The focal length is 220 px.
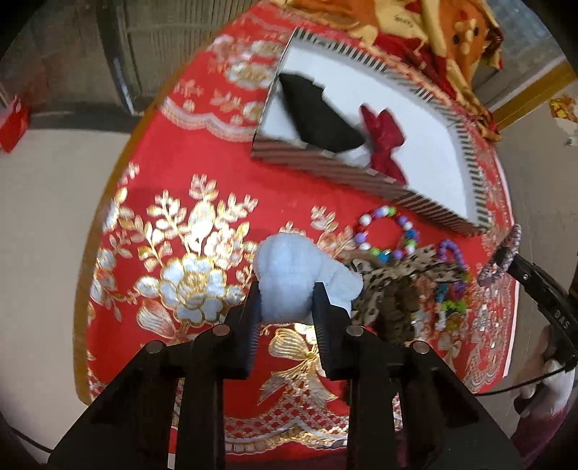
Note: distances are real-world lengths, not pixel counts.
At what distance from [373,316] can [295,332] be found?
2.44 inches

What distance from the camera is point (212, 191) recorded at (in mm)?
167

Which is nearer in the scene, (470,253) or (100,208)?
(100,208)

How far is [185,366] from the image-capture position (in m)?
0.063

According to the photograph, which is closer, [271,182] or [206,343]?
[206,343]

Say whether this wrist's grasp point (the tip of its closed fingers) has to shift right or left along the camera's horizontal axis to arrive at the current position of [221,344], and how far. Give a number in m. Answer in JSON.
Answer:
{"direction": "left", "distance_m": 0.023}

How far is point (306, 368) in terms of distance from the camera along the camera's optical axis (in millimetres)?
157

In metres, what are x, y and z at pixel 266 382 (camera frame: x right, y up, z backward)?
(-0.015, -0.114, -0.147)

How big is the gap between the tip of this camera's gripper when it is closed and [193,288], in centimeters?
7.0

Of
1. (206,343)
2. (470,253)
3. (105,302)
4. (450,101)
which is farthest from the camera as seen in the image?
(450,101)

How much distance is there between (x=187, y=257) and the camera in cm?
15.2

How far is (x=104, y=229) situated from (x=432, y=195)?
13.75 inches

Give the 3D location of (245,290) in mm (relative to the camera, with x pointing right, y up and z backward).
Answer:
(-30, -40, -159)

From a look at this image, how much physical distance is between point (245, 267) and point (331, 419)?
163mm

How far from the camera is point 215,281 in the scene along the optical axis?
155 mm

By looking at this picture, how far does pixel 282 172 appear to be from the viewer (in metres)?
0.188

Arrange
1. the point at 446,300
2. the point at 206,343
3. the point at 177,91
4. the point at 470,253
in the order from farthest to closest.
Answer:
1. the point at 470,253
2. the point at 446,300
3. the point at 177,91
4. the point at 206,343

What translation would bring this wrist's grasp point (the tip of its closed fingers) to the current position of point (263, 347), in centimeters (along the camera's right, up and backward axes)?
(-1.7, -4.9, -2.3)

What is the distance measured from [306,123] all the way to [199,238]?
0.424 feet

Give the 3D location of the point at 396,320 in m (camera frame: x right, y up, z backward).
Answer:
(0.093, -0.071, -0.161)

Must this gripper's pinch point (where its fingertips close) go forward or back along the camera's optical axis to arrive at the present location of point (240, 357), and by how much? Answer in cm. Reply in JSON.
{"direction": "back", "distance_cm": 6.3}

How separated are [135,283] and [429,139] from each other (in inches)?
16.01

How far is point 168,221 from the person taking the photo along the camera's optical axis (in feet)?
0.498

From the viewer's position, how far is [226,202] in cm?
16.9

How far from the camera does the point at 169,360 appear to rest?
65 mm

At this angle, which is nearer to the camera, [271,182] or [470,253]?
[271,182]

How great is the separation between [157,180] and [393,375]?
193mm
